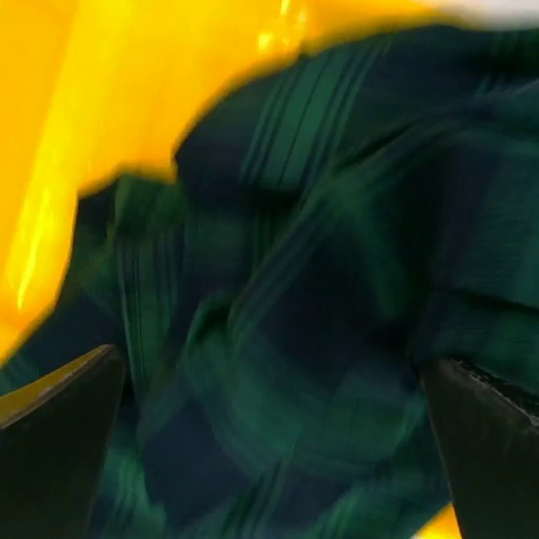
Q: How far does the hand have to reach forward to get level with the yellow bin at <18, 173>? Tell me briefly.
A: 0.154 metres.
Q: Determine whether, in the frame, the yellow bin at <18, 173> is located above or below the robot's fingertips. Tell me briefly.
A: In the frame, the yellow bin at <18, 173> is above the robot's fingertips.
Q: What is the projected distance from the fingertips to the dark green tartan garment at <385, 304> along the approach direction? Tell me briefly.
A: About 0.010 metres.
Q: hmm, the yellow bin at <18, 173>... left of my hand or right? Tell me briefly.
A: Confirmed: left.
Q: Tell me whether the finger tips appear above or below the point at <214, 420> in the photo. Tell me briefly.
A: In the photo, the finger tips are above the point at <214, 420>.
